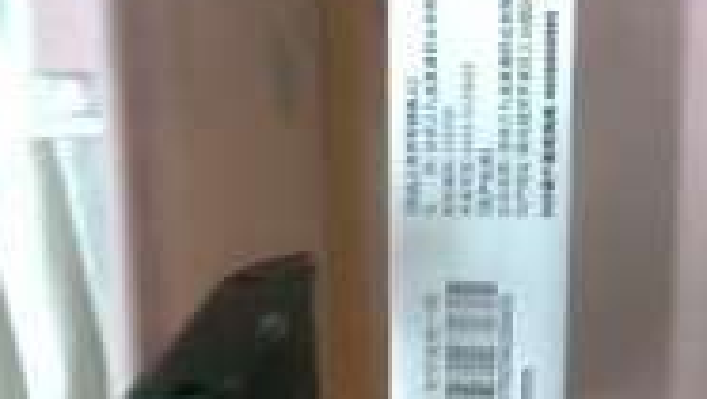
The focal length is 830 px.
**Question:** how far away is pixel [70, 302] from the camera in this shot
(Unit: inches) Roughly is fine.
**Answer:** 11 inches

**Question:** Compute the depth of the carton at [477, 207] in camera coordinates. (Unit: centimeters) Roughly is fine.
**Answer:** 13 centimeters

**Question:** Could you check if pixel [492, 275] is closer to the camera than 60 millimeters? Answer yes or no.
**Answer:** no

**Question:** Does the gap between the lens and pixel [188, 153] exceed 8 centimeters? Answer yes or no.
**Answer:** yes

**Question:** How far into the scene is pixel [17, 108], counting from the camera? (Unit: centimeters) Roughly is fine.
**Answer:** 26 centimeters

